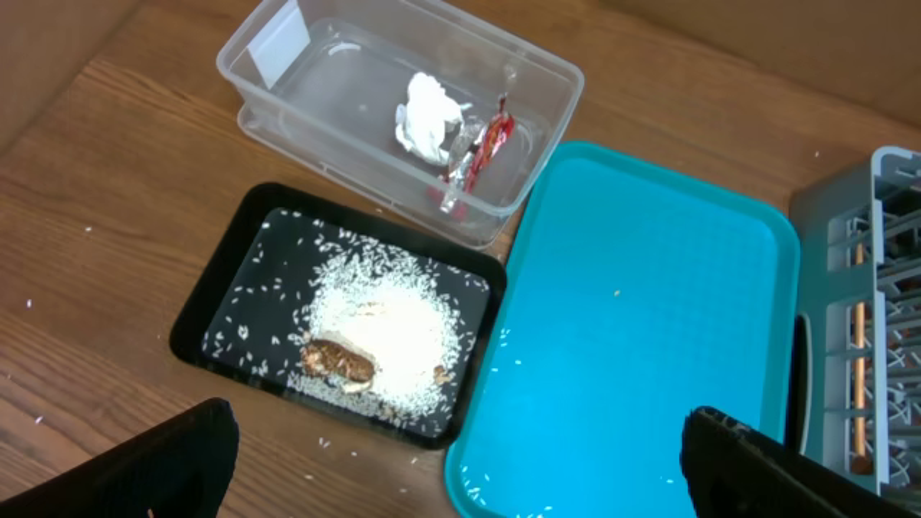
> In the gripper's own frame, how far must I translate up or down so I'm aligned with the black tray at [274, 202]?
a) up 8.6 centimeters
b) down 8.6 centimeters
b
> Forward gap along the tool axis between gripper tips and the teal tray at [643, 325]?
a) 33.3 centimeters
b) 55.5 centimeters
a
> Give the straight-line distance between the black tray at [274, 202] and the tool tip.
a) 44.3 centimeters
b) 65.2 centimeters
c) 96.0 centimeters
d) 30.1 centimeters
a
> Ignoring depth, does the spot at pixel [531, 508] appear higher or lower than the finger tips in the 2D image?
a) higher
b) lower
b
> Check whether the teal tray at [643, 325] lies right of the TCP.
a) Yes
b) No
a
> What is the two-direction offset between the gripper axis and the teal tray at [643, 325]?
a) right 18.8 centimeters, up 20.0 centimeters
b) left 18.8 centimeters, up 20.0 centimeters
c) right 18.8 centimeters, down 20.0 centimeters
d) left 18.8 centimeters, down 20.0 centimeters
c
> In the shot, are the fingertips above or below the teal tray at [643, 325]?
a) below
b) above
a
